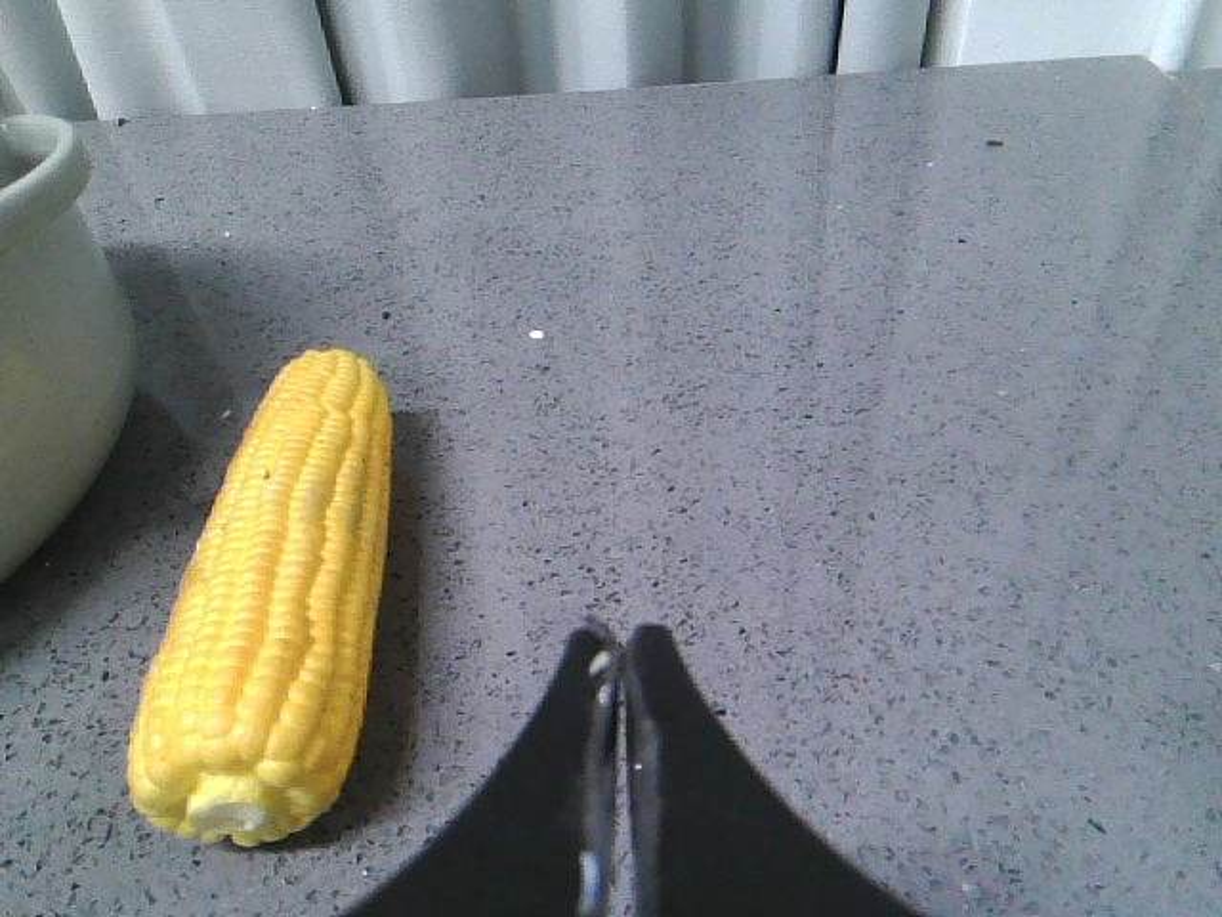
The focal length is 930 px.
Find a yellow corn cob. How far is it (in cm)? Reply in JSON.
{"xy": [252, 698], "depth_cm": 20.2}
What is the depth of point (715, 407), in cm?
34.0
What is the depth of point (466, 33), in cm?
56.9
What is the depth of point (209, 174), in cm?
50.9
